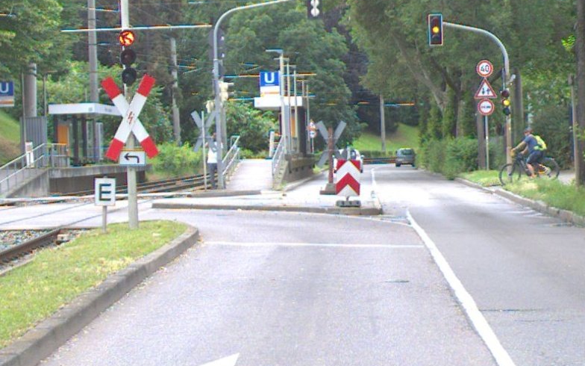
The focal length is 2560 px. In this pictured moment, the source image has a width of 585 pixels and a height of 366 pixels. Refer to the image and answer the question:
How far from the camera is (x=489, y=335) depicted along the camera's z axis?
19.4m

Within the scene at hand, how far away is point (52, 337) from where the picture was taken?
1777cm

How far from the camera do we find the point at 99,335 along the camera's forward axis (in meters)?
19.2

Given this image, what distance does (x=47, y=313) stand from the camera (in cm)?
2000

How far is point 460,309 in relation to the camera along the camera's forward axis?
73.2 feet

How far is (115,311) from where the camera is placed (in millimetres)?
20932

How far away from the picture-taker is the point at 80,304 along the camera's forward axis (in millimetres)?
20799
